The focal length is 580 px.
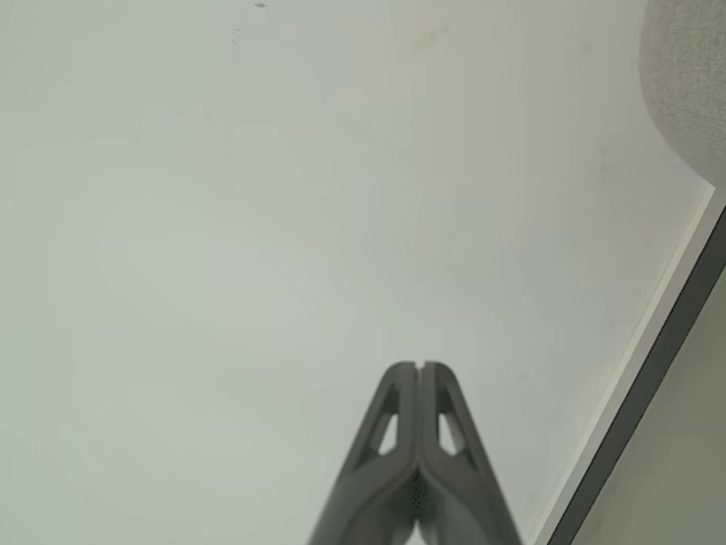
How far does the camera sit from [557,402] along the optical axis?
741 millimetres

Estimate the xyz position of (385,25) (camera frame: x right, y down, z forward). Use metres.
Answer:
(0.023, -0.243, 0.592)

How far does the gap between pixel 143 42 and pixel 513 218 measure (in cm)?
41.9

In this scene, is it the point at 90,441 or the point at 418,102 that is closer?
the point at 418,102

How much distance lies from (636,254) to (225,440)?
57.9cm

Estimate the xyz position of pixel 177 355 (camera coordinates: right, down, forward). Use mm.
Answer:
(-228, 103, 714)

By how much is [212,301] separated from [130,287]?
0.091 m

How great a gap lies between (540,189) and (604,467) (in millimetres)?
426

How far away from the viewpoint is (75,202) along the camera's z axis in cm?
65.0

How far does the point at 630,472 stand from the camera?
0.760 meters

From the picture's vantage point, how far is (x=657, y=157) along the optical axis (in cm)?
63.3

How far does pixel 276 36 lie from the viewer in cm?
59.7

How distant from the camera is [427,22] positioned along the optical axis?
591 mm

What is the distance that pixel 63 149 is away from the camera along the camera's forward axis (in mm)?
632

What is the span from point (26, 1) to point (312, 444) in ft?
1.864

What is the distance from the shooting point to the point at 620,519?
751 mm

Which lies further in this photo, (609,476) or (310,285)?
(609,476)

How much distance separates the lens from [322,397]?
28.92 inches

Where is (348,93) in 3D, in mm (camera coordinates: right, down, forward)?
(-15, -182, 613)

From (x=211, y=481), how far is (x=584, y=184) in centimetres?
62.0

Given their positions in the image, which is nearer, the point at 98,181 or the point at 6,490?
the point at 98,181
